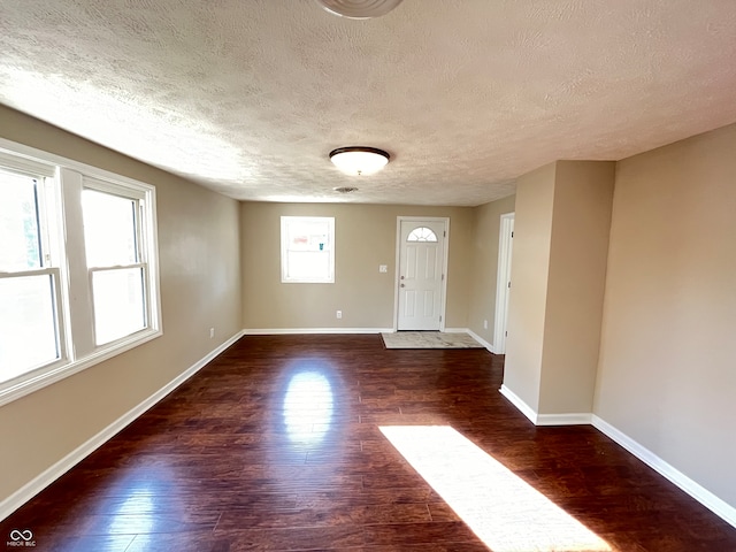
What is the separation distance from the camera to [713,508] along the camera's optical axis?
1.72 m

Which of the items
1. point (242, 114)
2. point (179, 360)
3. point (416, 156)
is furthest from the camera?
point (179, 360)

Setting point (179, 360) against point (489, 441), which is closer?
point (489, 441)

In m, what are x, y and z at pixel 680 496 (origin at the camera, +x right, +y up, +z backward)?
(1.95, -1.37, -1.83)

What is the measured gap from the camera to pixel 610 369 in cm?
242

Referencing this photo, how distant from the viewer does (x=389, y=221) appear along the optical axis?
5016 millimetres

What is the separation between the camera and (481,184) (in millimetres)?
3277

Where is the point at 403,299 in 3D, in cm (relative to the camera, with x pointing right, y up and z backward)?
(62, -42, -521)

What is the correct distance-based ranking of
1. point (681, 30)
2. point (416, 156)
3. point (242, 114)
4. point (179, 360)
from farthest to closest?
point (179, 360) → point (416, 156) → point (242, 114) → point (681, 30)

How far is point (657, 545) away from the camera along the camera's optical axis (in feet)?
5.00

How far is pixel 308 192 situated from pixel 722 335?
392 centimetres

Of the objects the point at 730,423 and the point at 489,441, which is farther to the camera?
the point at 489,441

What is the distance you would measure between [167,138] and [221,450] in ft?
7.40

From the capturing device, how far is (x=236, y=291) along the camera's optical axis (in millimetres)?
4723

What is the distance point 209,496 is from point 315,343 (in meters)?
2.90

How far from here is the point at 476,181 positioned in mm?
3117

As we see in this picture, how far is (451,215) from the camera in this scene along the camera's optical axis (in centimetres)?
506

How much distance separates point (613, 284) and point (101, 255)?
13.5 ft

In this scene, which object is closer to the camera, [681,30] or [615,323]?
[681,30]

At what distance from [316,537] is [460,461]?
1095mm

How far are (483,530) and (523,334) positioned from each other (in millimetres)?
1682

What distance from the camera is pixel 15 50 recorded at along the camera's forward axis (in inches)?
43.3

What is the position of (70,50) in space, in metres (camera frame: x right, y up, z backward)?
(-1.11, 0.85, -1.10)
